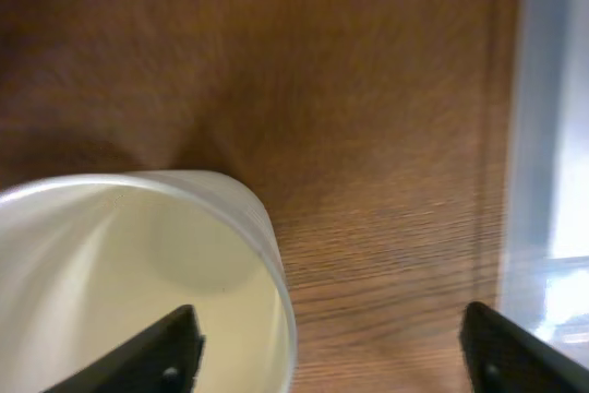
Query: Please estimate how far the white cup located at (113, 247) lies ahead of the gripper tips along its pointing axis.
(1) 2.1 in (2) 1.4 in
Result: (1) 2.1 in
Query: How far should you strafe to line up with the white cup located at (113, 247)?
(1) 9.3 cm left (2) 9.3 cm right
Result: (1) 9.3 cm left
